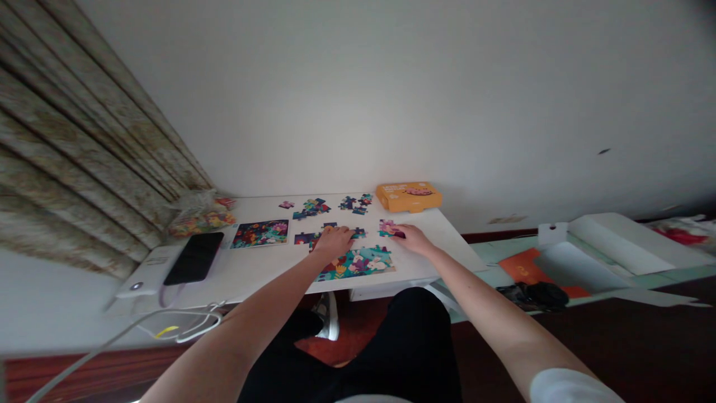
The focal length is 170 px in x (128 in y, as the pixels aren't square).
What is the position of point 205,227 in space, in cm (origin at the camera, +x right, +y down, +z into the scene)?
(-46.0, 10.5, 53.5)

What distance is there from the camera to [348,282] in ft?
1.427

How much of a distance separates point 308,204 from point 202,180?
0.362 metres

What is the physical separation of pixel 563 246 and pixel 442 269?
2.107ft

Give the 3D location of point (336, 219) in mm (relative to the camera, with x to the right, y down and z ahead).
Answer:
(-67, 81, 617)

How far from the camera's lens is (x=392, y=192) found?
2.190ft

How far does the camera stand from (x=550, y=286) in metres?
0.470

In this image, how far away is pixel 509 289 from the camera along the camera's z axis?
0.561 m

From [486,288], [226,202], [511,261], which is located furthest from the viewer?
[511,261]

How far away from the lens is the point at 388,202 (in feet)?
2.080

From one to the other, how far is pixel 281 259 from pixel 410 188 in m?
0.555

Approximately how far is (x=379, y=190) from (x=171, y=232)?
68.1 centimetres

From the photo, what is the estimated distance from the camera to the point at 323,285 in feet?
1.396

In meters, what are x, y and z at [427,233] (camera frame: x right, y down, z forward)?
(0.246, 0.139, 0.587)

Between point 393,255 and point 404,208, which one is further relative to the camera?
point 404,208

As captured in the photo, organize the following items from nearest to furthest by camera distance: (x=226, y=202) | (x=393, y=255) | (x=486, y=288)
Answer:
1. (x=486, y=288)
2. (x=393, y=255)
3. (x=226, y=202)

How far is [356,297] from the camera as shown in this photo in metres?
0.752

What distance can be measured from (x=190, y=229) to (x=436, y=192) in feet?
2.758

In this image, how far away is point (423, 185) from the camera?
2.353 ft

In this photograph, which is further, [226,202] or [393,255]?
[226,202]

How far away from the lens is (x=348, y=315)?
4.761 feet

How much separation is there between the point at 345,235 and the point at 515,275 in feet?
2.561
